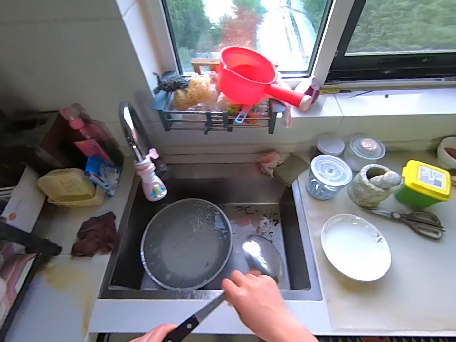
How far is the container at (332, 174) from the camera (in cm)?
68.3
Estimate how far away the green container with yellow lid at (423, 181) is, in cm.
67.6
